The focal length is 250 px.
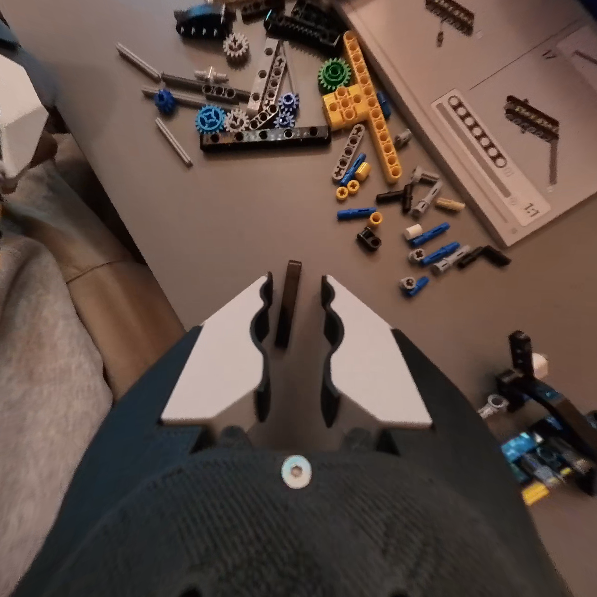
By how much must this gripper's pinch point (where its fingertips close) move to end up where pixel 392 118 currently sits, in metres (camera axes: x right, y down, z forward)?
(0.063, -0.105, 0.013)

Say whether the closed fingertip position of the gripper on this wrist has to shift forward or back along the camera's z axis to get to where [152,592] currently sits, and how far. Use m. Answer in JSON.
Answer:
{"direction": "back", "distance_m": 0.116}

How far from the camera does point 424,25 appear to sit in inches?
6.32

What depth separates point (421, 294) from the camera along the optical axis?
157mm

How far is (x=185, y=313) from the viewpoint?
16.5 centimetres

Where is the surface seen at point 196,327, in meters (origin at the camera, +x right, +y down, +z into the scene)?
(-0.038, 0.011, 0.093)

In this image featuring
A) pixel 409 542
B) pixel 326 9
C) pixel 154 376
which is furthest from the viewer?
pixel 326 9

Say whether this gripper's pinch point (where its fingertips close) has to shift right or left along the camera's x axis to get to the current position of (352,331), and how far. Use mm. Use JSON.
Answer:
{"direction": "right", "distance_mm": 20}

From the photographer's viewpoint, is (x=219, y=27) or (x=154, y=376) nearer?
(x=154, y=376)

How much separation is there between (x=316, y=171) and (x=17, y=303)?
0.712ft

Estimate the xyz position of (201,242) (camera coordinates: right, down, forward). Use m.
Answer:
(-0.065, -0.038, 0.168)

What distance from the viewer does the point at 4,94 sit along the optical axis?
4.74 inches

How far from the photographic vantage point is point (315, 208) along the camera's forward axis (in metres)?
0.165

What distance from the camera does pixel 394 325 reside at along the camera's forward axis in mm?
157

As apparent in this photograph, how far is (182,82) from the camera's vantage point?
17.2cm

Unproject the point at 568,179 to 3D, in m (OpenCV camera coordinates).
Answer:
(0.162, -0.072, 0.151)

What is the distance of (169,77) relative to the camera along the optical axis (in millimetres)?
172

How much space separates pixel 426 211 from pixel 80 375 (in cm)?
25.3

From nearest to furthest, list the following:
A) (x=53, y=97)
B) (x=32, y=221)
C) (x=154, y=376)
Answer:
(x=154, y=376) < (x=53, y=97) < (x=32, y=221)

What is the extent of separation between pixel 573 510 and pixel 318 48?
32.6 centimetres

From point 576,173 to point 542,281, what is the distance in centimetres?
6.8

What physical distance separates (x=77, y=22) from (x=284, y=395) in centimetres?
30.9

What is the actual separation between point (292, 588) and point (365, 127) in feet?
0.686

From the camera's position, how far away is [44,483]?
0.151 metres

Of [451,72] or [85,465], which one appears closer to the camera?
[85,465]

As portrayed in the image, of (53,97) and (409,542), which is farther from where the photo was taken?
(53,97)

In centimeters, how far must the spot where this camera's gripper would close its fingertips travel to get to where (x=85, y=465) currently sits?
12.0
